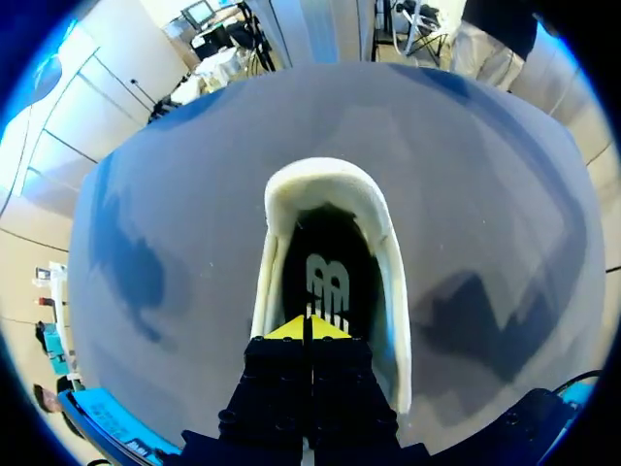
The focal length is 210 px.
Is the dark insole at (325,282) out past 6 cm from the camera?
yes
In terms of depth, which comes first from the camera: the spot at pixel (439,150) or the spot at pixel (190,140)?
spot at pixel (439,150)
Looking at this photo, what's the depth of the spot at pixel (181,98) in cm?
139.3
